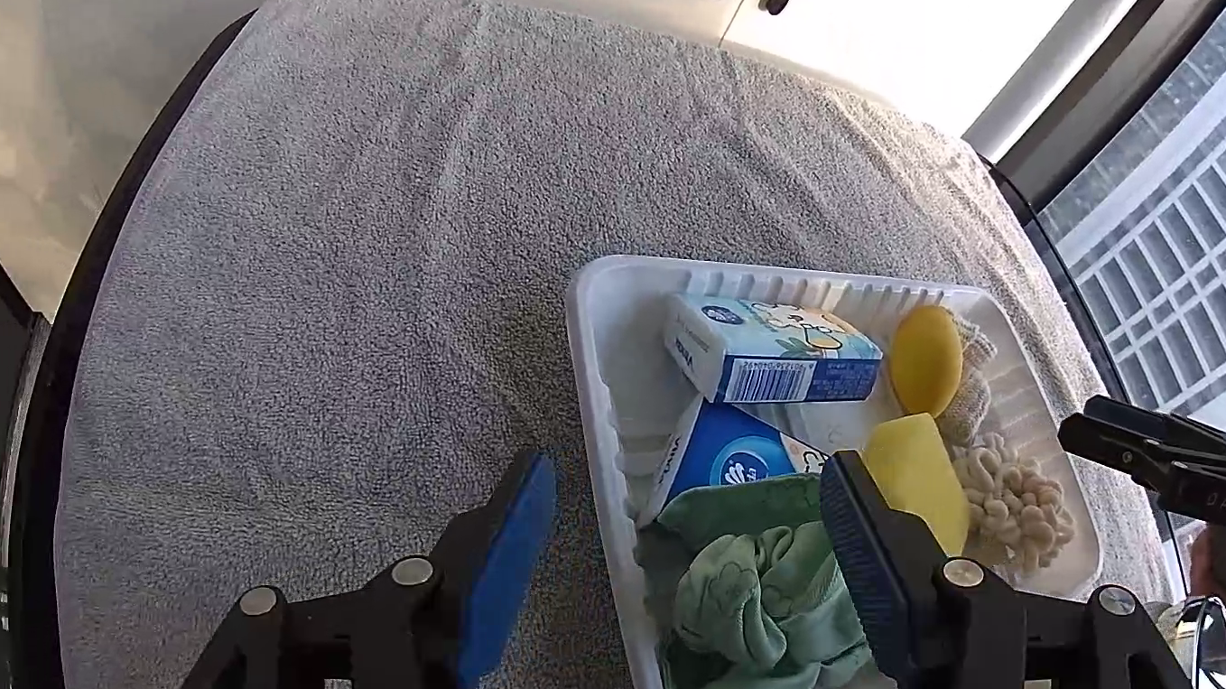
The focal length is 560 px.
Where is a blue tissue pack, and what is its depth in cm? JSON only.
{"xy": [746, 352], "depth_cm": 18.9}
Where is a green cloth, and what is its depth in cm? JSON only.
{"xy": [766, 626], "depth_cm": 12.8}
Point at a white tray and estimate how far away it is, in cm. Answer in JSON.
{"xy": [636, 393], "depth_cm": 21.9}
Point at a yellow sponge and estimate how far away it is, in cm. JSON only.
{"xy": [906, 459], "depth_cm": 19.5}
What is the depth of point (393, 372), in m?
0.18
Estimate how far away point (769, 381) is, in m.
0.20
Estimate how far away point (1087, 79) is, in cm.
52.1
